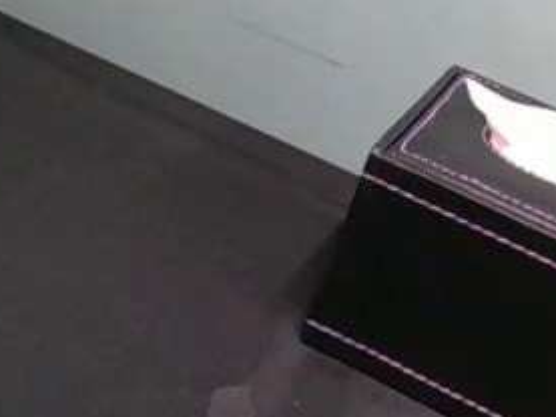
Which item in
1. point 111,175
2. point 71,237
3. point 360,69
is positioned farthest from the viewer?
point 360,69

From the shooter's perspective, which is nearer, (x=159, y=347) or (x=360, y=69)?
(x=159, y=347)

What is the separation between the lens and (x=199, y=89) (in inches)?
31.52

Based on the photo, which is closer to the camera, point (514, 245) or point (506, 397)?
point (514, 245)

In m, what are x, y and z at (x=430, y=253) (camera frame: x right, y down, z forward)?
(0.057, 0.017, 0.292)

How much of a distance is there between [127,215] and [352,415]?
0.14 m

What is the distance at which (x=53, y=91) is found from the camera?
45.4cm

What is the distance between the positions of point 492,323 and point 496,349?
1.2 cm

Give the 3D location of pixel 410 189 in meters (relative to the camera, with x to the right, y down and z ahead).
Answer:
(0.048, -0.007, 0.284)

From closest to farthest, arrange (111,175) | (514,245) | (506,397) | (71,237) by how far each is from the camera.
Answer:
(514,245)
(506,397)
(71,237)
(111,175)

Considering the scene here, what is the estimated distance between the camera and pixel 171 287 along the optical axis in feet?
1.14

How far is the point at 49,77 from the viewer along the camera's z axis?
465 mm

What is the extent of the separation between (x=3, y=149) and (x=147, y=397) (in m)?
0.17

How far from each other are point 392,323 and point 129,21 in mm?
576

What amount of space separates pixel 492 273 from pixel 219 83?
54.3 cm

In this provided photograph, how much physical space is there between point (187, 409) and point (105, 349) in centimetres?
4.0

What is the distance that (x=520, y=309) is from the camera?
0.935 feet

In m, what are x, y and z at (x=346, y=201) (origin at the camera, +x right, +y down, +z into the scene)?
(0.038, -0.004, 0.438)

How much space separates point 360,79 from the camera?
719mm

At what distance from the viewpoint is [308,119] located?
76.1 centimetres

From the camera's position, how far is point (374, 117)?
73.0 cm

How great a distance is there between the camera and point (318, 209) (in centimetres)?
42.3
